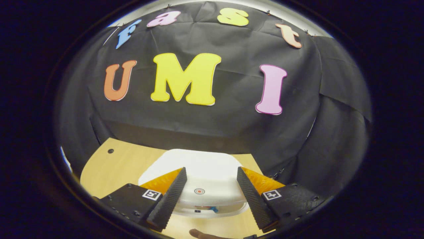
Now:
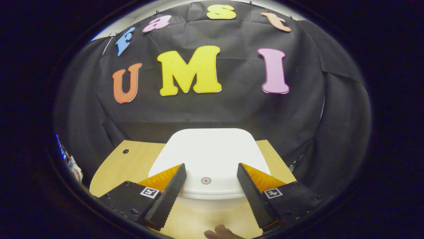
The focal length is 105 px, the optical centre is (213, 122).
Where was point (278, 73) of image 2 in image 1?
[274, 93]
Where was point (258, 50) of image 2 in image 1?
[260, 66]
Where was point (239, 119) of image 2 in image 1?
[227, 135]
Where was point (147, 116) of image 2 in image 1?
[135, 119]
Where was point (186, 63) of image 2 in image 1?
[183, 69]
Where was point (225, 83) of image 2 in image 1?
[219, 97]
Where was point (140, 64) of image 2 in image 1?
[135, 62]
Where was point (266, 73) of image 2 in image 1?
[262, 92]
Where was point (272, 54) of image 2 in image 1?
[274, 72]
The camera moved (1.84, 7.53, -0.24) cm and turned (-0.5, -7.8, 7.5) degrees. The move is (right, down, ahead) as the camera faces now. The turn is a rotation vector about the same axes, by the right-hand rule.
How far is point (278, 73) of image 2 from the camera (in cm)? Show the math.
Same point in image 1: (274, 93)
Lens distortion: too large to triangulate
Depth ≈ 43.3 cm
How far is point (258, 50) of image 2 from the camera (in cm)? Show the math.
Same point in image 1: (260, 66)
Lens distortion: too large to triangulate
Depth ≈ 40.4 cm
